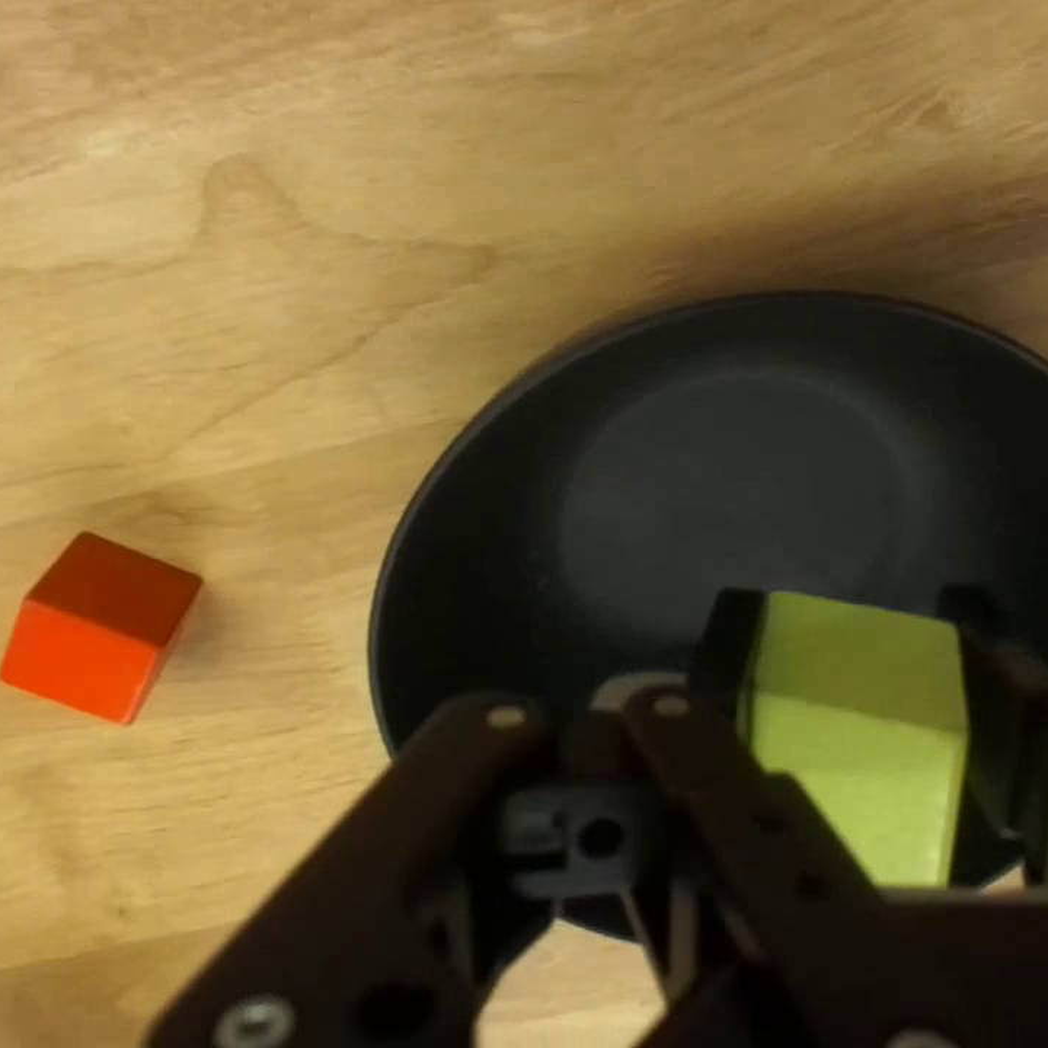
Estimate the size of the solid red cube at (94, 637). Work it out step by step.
True size ≈ 4.2 cm
Edges: (68, 705), (129, 550)
Size in the image = √((129 - 68)² + (705 - 550)²) = 167 px
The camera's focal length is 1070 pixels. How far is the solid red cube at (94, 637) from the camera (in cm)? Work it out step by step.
Distance = focal length · true size / size in the image = 1070 · 4.2 / 167 = 26.9 cm
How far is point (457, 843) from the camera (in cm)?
10.2
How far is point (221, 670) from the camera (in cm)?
30.4
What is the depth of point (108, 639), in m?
0.258
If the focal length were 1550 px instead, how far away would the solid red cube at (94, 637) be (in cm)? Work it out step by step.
Distance = focal length · true size / size in the image = 1550 · 4.2 / 167 = 39.0 cm
